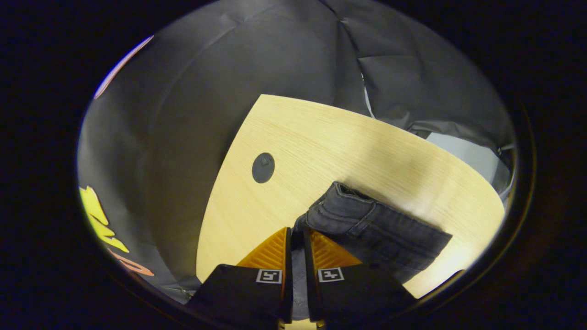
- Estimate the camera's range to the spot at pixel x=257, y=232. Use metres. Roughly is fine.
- The camera is 0.24m from the spot at pixel x=257, y=232.
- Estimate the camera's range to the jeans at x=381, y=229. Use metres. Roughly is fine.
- The camera is 0.11m from the jeans at x=381, y=229.
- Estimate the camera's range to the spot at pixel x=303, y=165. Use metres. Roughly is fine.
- The camera is 0.21m from the spot at pixel x=303, y=165.
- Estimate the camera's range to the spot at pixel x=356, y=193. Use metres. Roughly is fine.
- The camera is 0.15m from the spot at pixel x=356, y=193.
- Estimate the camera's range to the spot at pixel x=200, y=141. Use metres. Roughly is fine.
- The camera is 0.27m from the spot at pixel x=200, y=141.
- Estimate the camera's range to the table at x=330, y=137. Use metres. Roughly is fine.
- The camera is 0.19m from the table at x=330, y=137.
